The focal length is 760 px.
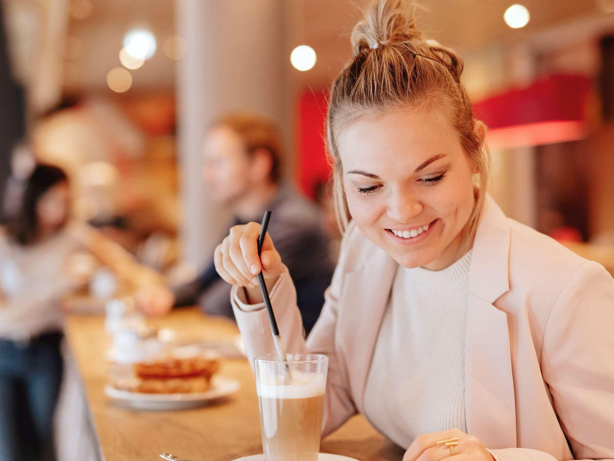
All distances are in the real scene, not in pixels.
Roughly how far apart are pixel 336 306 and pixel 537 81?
6.02 metres

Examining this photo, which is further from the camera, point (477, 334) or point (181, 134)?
point (181, 134)

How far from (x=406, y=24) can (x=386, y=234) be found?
1.20 feet

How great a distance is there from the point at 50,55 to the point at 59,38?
0.82 metres

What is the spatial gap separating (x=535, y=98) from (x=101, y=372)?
5.37 m

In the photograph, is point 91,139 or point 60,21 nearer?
point 60,21

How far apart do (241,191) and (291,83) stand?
56.9 inches

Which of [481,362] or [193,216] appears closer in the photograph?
[481,362]

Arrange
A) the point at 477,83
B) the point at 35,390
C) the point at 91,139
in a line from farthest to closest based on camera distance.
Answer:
the point at 91,139
the point at 477,83
the point at 35,390

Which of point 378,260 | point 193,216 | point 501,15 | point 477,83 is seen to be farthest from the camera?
point 477,83

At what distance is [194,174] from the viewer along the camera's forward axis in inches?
195

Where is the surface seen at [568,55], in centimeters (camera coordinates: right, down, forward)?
(313, -209, 933)

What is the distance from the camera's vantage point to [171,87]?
1308 cm

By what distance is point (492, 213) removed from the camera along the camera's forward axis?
4.35ft

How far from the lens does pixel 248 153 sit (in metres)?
3.39

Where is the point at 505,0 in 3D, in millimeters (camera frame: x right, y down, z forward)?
(2014, -2335, 7883)

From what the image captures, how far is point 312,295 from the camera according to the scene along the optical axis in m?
3.04

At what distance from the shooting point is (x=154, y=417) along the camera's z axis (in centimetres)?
173

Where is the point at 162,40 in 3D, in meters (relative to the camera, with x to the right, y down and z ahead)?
(-1.87, -2.45, 9.89)

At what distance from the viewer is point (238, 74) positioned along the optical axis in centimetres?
460

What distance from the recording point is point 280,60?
4629 millimetres

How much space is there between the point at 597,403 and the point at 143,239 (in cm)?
1257

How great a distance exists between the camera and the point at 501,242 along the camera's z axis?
127 cm
